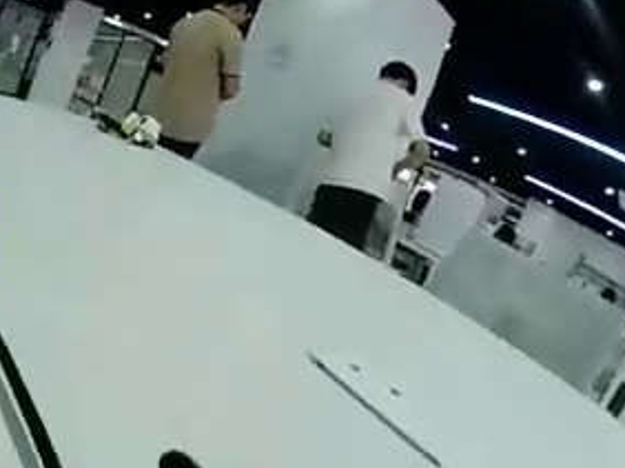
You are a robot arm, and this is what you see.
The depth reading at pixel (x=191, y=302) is 0.3 meters.
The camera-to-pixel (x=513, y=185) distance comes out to 6.1 meters.
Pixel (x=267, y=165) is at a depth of 3.0 meters.
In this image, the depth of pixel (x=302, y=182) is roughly 2.9 meters.
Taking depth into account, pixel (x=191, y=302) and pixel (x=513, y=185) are 6.6 meters apart.
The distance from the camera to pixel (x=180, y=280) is 0.4 meters.
